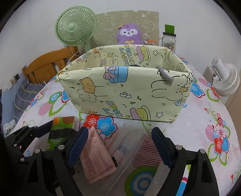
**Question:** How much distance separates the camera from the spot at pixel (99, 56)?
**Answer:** 22.7 cm

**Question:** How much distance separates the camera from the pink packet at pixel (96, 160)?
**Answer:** 9.3 cm

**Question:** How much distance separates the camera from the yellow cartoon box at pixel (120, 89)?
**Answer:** 11.4 cm

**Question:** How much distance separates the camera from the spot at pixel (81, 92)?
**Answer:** 12.7 cm

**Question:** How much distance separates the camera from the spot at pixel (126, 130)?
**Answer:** 15.1 cm

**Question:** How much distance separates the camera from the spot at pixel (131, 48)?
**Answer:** 20.1 cm

